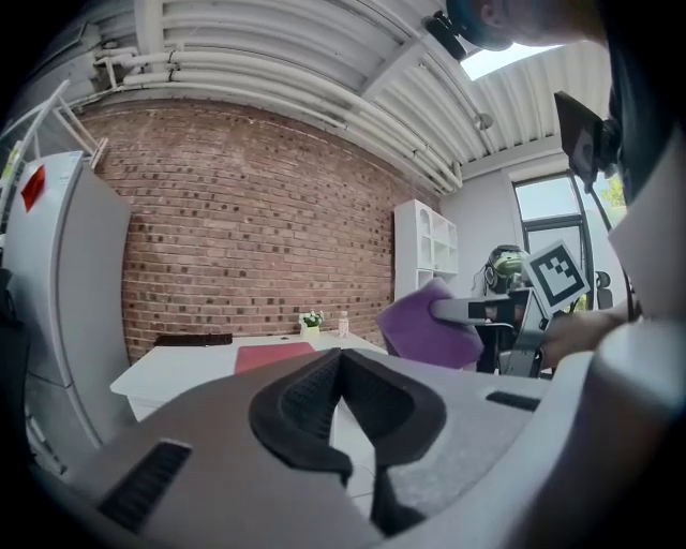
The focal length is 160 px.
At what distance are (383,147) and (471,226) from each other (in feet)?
5.46

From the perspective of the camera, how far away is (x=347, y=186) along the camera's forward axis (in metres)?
1.37

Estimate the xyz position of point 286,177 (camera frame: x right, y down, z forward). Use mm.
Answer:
(-406, -707, 1073)

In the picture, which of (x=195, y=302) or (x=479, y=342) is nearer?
(x=479, y=342)

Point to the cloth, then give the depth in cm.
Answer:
(429, 327), 20.5 cm

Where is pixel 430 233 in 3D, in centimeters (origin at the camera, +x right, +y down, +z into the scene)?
(89.8, -39.5, 149.3)

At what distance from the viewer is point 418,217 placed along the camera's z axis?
139.4 cm

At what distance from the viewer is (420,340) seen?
207 mm

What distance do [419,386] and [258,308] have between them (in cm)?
108.9

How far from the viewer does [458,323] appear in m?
0.18

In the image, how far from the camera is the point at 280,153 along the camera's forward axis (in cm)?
104.1

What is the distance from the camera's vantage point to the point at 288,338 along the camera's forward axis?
0.98 meters

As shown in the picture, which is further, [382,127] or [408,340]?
[382,127]

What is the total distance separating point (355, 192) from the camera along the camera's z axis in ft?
4.63

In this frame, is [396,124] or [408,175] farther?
[408,175]

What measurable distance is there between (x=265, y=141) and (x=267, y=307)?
4.076ft

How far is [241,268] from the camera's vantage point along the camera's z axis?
92.1 centimetres

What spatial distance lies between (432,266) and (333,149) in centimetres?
147.4
